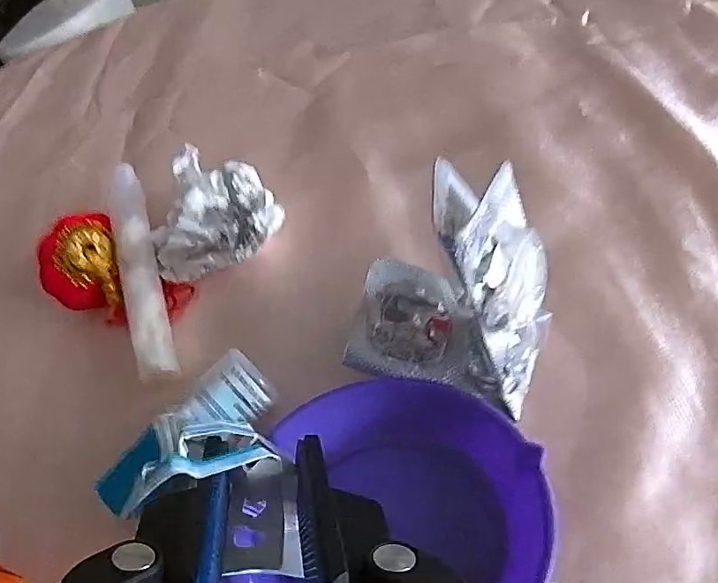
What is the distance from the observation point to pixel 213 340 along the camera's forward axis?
0.555 ft

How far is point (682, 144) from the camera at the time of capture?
185mm

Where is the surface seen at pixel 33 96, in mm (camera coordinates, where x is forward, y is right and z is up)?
(317, -223, 144)

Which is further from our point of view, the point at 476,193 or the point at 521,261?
the point at 476,193

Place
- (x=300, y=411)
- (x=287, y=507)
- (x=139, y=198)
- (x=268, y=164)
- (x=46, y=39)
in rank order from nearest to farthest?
(x=287, y=507), (x=300, y=411), (x=139, y=198), (x=268, y=164), (x=46, y=39)

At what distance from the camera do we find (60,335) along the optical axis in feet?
0.596

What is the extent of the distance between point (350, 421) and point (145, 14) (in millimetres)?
369

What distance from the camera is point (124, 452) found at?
0.149 meters

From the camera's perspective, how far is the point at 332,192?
0.199 m

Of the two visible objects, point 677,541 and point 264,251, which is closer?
point 677,541

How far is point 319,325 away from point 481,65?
0.152 meters

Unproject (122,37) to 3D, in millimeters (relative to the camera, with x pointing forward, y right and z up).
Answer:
(341, -165, 191)

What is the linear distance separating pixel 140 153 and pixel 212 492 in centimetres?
19.7

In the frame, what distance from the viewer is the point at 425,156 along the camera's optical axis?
0.202 meters

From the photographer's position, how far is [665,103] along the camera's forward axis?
200mm

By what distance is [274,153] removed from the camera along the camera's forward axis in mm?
220

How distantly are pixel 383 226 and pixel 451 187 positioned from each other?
73 millimetres

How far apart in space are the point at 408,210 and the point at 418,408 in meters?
0.078

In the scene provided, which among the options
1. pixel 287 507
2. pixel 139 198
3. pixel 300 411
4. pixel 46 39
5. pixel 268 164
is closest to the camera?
pixel 287 507

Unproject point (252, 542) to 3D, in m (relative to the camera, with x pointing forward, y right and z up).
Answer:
(0.105, -0.021, -0.053)

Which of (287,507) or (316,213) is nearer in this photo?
(287,507)

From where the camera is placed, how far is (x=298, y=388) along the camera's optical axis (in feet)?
0.506

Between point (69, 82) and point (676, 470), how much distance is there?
39.0 cm
